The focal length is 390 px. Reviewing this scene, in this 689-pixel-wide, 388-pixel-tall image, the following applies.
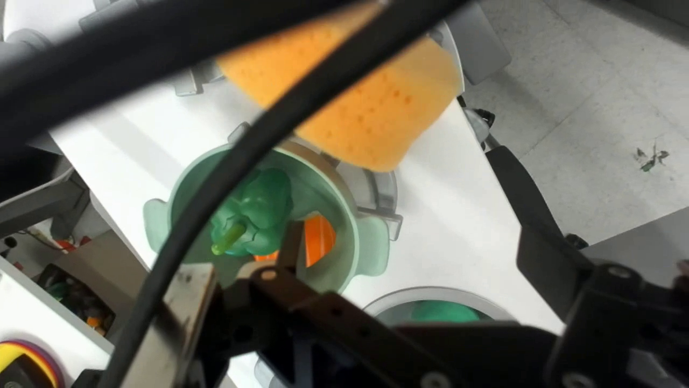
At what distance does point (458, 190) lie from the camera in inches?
11.25

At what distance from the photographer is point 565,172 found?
3.730ft

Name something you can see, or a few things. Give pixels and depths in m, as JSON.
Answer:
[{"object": "green pot", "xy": [353, 226], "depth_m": 0.235}, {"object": "green pepper", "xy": [258, 209], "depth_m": 0.224}]

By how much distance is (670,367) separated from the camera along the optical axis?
0.363 feet

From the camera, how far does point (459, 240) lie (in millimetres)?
298

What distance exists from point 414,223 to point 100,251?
1327mm

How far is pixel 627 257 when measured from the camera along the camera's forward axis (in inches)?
19.44

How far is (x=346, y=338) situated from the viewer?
0.08m

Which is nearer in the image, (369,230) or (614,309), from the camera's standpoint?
(614,309)

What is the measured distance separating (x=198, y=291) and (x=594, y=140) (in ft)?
4.07

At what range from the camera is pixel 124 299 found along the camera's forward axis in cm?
123.9

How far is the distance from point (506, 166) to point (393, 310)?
49.2 cm

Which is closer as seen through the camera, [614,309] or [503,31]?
[614,309]

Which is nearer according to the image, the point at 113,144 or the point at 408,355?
the point at 408,355

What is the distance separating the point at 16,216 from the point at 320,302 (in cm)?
137.1

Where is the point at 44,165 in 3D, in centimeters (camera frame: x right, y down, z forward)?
(-97.1, -9.6, 127.8)

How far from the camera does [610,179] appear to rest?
111.8cm

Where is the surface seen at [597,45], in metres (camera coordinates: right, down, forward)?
(0.653, -0.386, 1.020)
